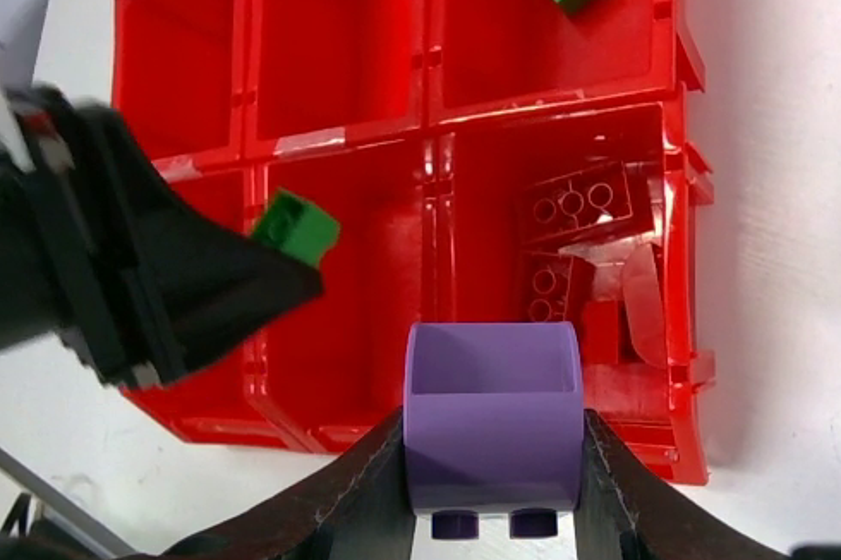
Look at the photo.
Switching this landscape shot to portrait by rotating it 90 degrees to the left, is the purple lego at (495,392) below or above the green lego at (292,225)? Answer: above
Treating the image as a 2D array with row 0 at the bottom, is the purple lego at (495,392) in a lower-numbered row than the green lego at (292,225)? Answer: yes
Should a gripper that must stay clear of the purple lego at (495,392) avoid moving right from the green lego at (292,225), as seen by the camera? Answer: yes
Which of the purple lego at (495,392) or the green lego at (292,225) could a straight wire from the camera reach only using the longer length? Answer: the green lego
